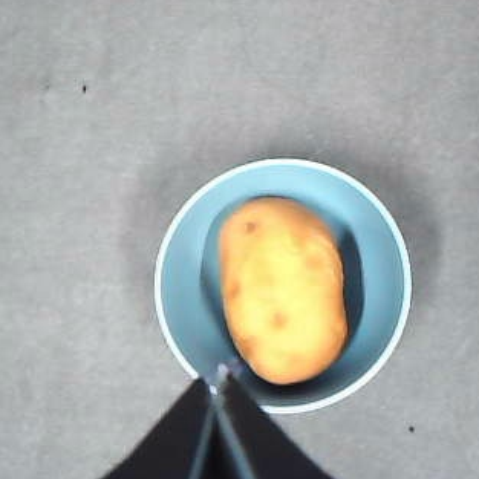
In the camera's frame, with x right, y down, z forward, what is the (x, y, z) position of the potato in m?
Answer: 0.027, -0.004, 0.323
